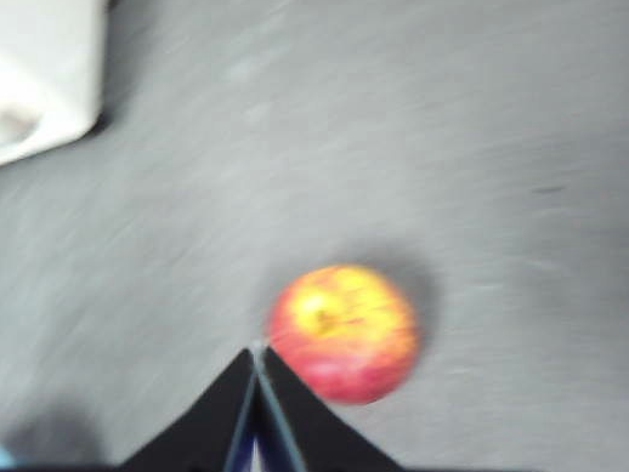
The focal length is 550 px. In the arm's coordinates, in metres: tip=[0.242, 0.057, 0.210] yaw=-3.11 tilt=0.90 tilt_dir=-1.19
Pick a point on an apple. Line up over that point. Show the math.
Apple: pixel (343, 327)
Spot straight below the gripper: (400, 450)
Error right in the image ≈ -0.012 m
Error up in the image ≈ 0.053 m
Image right, in the arm's axes = (cos(yaw), sin(yaw)) = (cos(-3.11), sin(-3.11)) = (-1.000, -0.032)
Image up, in the arm's axes = (-sin(yaw), cos(yaw)) = (0.032, -1.000)
Move = error right × image right + error up × image up = -0.012 × (-1.000, -0.032) + 0.053 × (0.032, -1.000) = (0.014, -0.053) m
New position = tip + move = (0.242, 0.057) + (0.014, -0.053) = (0.256, 0.004) m
Distance to move = √(0.014² + (-0.053)²) = 0.055 m
Lined up already (within 0.02 m)? 0.055 ≥ 0.02, so no
